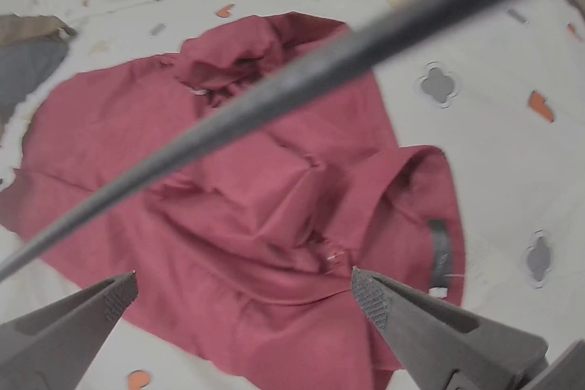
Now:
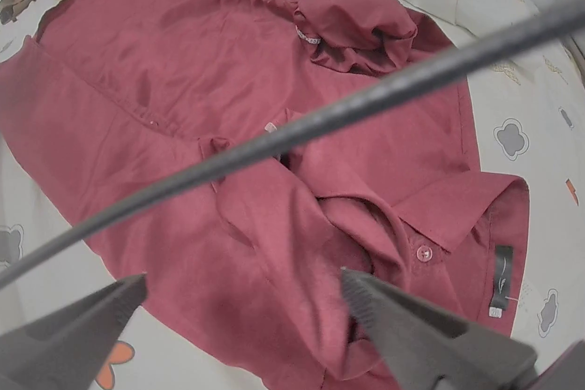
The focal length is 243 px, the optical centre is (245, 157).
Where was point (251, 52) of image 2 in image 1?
[165, 120]
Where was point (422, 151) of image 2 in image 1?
[319, 153]
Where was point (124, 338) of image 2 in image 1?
[140, 365]
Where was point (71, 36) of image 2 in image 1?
[43, 155]
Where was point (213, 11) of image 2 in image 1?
[134, 87]
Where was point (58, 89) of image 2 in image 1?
[47, 206]
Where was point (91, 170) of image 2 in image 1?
[83, 263]
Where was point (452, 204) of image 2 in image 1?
[348, 201]
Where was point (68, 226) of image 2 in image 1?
hidden
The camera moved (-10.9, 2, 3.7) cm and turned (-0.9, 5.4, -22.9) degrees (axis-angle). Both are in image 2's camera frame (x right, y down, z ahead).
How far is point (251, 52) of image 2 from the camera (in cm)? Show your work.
Match in image 1: (165, 120)
Lens distortion: small
Without the rotation = (165, 120) rotated by (0.9, -5.4, 22.9) degrees = (162, 81)
Shift in x = 162 - 251 = -89 px
Pixels from centre = 162 - 245 = -83 px
Depth = (focal length * move right - pixels from centre * move ahead) / shift = (243 * (-10.9) - (-83) * 3.7) / (-89) = (-2648.7 - (-307.1)) / (-89) = -2341.6 / (-89) = 26.3 cm
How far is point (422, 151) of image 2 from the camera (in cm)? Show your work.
Match in image 1: (319, 153)
Lens distortion: too large to triangulate
Depth by eye ~ 18.2 cm
